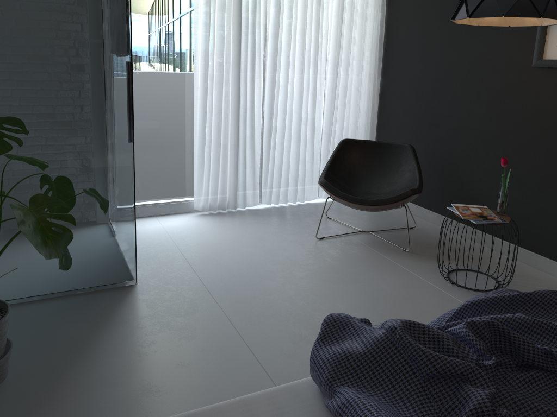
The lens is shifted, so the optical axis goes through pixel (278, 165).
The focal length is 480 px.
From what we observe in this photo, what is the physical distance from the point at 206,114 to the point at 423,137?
1.87m

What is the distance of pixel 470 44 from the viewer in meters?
3.65

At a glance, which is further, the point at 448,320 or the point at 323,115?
the point at 323,115

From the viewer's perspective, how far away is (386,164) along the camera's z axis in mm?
3971

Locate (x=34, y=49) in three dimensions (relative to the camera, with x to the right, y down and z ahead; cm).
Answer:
(-118, -56, 233)

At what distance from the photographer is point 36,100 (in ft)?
7.81

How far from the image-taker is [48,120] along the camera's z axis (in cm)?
242

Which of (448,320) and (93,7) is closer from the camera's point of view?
(448,320)

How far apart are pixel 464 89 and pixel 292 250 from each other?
5.98 ft

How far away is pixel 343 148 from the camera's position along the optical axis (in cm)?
401

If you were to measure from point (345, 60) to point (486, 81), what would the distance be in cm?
132

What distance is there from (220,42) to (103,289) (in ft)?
6.93

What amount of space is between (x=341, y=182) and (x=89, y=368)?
2.37 m

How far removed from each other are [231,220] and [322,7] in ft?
6.55

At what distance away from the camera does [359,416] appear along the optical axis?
1.02 meters

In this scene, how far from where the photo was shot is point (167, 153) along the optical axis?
400cm

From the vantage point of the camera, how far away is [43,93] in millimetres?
2385

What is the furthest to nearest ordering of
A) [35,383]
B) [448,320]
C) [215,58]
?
1. [215,58]
2. [35,383]
3. [448,320]

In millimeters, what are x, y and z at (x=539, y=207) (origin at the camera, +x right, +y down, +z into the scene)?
(1746, 281, 3209)

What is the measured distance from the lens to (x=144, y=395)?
188 centimetres

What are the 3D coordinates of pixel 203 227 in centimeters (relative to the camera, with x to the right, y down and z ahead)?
(-59, 49, 378)

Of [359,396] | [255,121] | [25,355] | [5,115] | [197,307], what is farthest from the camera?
[255,121]

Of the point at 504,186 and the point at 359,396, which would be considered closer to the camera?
the point at 359,396
